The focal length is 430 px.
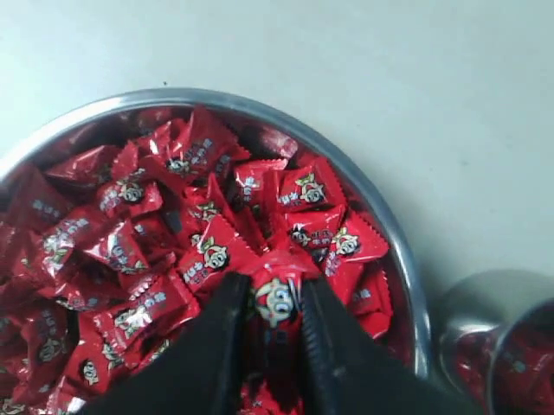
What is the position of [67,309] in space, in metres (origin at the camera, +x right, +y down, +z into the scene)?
(-0.109, 0.063, 0.225)

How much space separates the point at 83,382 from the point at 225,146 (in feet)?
0.451

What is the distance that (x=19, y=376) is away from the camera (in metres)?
0.212

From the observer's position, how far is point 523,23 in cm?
23.7

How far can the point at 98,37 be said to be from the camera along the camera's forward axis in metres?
0.248

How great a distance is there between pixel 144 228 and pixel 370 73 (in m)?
0.149

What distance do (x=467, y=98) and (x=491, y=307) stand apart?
118mm

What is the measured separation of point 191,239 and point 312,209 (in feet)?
0.215

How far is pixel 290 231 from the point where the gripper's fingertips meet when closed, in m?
0.096

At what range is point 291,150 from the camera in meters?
0.217

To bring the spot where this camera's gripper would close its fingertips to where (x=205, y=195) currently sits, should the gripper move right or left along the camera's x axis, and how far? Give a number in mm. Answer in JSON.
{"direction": "left", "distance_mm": 35}

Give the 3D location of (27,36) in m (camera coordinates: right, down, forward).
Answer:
(-0.144, -0.089, 0.250)

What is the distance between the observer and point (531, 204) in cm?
22.9

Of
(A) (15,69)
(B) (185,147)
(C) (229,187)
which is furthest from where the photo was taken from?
(A) (15,69)

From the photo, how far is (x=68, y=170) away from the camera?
21.5 cm

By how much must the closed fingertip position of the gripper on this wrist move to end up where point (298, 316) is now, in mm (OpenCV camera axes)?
(6, -2, -19)

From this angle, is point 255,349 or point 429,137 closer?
point 255,349

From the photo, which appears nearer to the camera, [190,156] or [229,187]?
[190,156]

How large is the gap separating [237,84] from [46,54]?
11.2 centimetres

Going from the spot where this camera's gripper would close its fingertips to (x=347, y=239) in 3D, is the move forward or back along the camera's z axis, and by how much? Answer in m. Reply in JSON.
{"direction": "forward", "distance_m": 0.086}

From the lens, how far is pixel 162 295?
0.206 metres

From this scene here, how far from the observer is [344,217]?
8.43 inches

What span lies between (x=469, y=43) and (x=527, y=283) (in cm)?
13.4

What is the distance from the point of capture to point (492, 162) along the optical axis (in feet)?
0.759

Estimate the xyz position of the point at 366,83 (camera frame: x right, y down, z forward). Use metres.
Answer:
(0.050, -0.059, 0.238)

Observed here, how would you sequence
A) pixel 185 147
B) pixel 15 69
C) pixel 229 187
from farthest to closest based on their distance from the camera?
pixel 15 69 → pixel 229 187 → pixel 185 147

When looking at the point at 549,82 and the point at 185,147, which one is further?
the point at 549,82
